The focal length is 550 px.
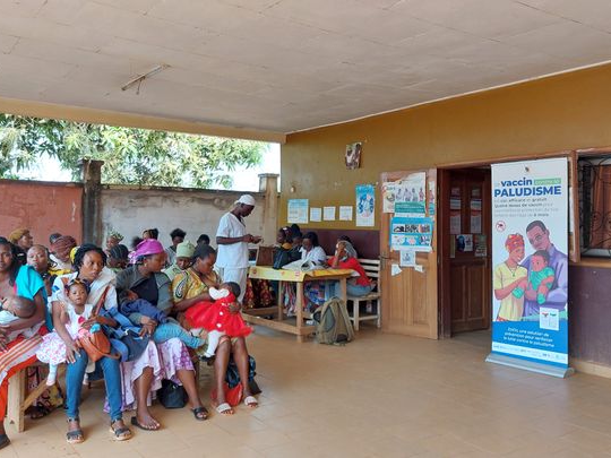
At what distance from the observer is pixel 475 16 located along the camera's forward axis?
3.71 meters

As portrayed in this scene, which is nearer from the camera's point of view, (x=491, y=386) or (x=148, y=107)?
(x=491, y=386)

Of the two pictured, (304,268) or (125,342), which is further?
(304,268)

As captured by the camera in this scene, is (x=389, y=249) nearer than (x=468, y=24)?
No

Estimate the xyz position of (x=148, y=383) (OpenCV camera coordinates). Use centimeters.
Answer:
(-103, 102, 363)

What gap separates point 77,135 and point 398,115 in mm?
7419

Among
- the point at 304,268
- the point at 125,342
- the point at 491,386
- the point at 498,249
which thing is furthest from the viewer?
the point at 304,268

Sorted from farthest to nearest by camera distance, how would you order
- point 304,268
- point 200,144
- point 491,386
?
point 200,144
point 304,268
point 491,386

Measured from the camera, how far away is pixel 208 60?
15.9ft

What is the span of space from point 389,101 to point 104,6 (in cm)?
355

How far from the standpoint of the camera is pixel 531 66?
15.9 ft

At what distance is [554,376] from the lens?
186 inches

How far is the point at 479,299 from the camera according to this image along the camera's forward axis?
6836 mm

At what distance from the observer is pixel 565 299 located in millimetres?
4759

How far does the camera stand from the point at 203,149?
541 inches

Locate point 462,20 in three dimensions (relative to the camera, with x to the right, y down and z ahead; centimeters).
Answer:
(110, -145, 380)

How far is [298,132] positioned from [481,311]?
12.6 feet

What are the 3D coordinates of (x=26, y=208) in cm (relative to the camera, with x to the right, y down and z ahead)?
(-356, -26, 708)

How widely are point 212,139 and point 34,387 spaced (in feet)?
35.1

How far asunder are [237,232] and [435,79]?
2.61m

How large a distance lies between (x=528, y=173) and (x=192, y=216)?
5036mm

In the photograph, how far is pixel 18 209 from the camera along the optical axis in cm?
703

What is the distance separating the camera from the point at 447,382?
4551mm
